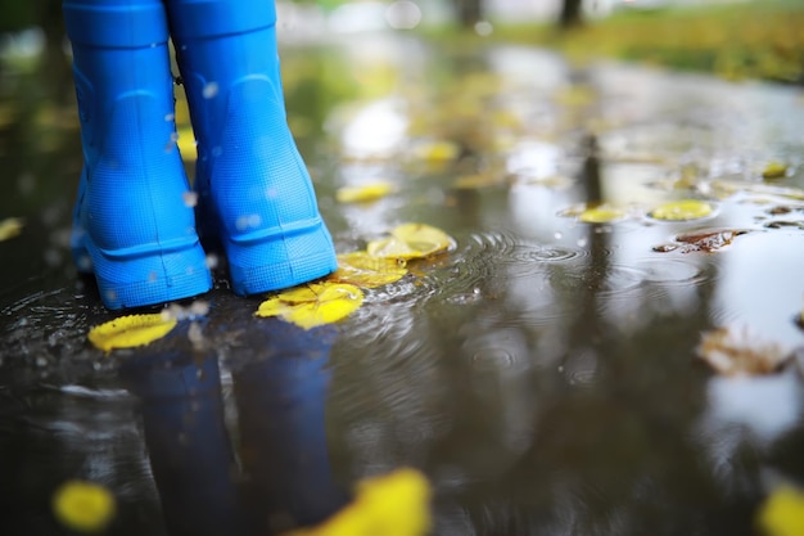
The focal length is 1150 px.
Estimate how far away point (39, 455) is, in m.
0.516
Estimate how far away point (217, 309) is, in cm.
64.4
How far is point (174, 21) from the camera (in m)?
0.654
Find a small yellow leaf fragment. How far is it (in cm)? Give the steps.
Pixel: (314, 303)
Opposite edges: (256, 312), (362, 297)
Span in pixels = sqrt((362 - 256)**2 + (312 - 297)**2) = 107 px
Real span ~ 6.0 cm
Depth = focal length * real span / span in pixels = 1150 * 6.0 / 107 = 64.5 cm
